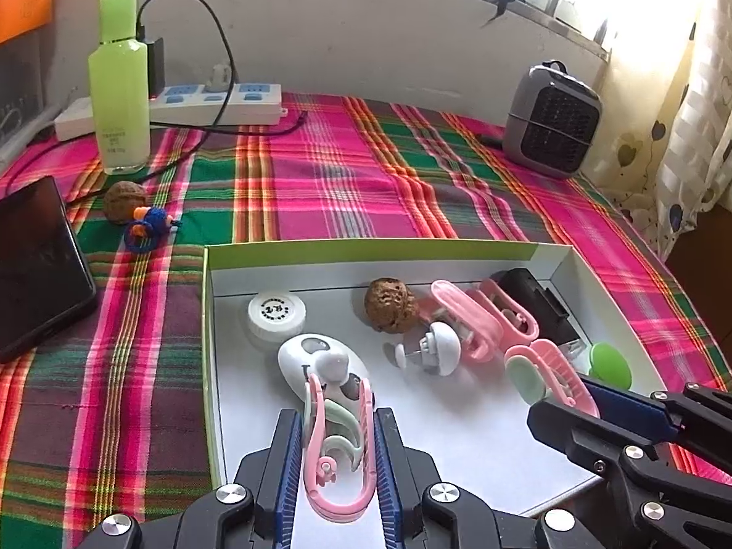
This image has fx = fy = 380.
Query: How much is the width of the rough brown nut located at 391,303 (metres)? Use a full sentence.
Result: A grasp on the rough brown nut located at 391,303 requires a jaw opening of about 0.025 m.
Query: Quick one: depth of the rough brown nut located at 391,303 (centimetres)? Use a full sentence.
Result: From the viewpoint of this photo, the rough brown nut located at 391,303 is 17.9 cm away.
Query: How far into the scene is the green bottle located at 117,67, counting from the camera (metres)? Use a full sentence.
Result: Along the camera's viewing axis, the green bottle located at 117,67 is 0.195 m out.
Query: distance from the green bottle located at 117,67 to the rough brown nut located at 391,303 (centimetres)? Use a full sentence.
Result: Between the green bottle located at 117,67 and the rough brown nut located at 391,303, the distance is 25.6 cm.
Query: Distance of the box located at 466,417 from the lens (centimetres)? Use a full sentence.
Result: Measured from the camera, the box located at 466,417 is 17.1 cm away.
